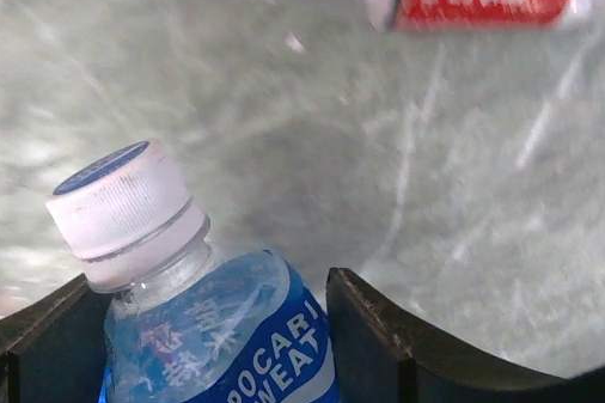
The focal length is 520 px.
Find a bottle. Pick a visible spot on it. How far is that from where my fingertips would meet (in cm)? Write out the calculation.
Where the fingertips would meet: at (223, 277), depth ≈ 14.9 cm
Bottle: at (221, 378), depth ≈ 11.0 cm
Forward = object depth - fingertip depth = 11.0 - 14.9 = -3.9 cm
Right of the fingertips ≈ 0.1 cm
Down from the fingertips ≈ 1.7 cm
Total distance = sqrt(forward^2 + right^2 + down^2) = sqrt((-3.9)^2 + 0.1^2 + 1.7^2) = 4.3 cm
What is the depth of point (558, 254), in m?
0.213
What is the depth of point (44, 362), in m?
0.099
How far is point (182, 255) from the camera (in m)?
0.122
